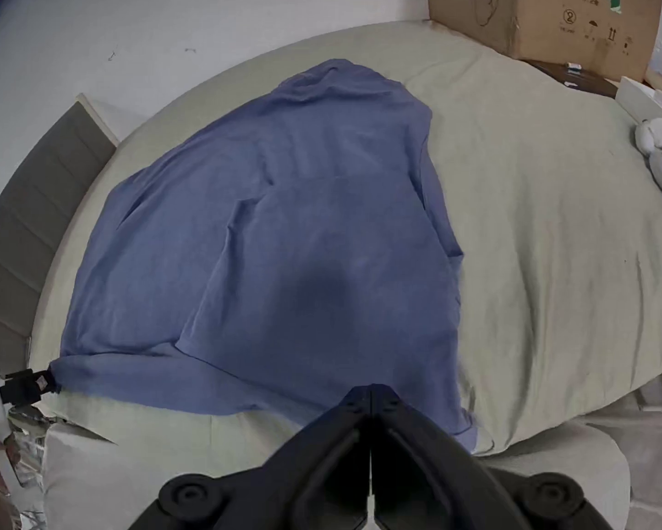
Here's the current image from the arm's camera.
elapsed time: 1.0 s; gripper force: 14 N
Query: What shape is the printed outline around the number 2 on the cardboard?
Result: The outline around the number is a circle.
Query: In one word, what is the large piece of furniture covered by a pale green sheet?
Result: Bed
Query: Which would the camera see as farther away: the point at (369, 313) or the shirt at (284, 238)?
Result: The shirt at (284, 238) is deeper.
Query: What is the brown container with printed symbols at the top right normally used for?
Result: It is normally used for packing, storing or shipping things.
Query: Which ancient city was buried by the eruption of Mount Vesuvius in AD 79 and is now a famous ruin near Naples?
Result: The city was Pompeii.
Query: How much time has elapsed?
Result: 1.0 s
